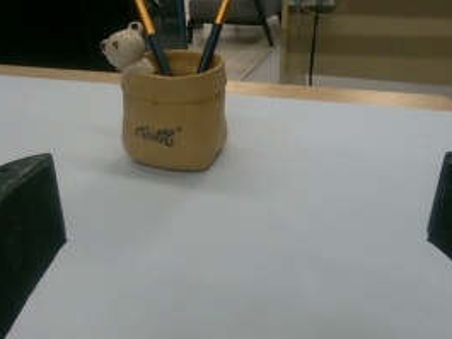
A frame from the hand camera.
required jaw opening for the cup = 8 cm.
